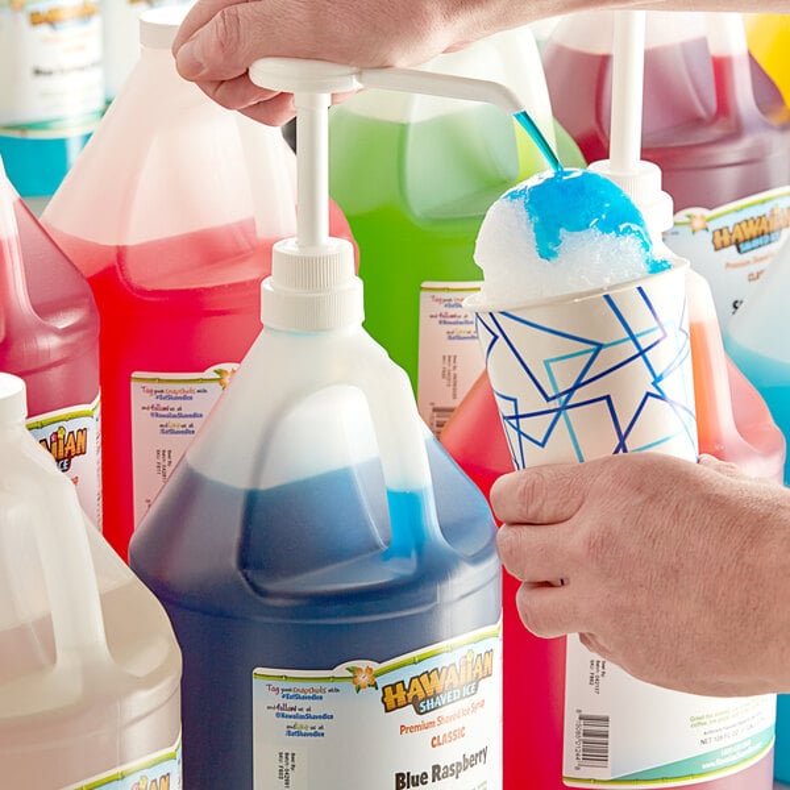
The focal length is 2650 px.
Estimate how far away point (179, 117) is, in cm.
119.7
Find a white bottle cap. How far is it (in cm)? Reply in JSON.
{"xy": [312, 287], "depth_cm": 107.4}
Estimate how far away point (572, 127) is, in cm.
136.3
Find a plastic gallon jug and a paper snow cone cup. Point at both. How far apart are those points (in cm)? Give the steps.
Plastic gallon jug: pixel (169, 260), depth ≈ 118.8 cm
Paper snow cone cup: pixel (594, 370), depth ≈ 99.6 cm
Gap in the image plane ≈ 18.3 cm
Depth gap = 118.8 - 99.6 = 19.2 cm
Distance = √(gap in the image plane² + depth gap²) = √(18.3² + 19.2²) = 26.5 cm
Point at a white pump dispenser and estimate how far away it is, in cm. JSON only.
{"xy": [312, 253], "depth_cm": 107.4}
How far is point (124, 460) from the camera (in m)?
1.202
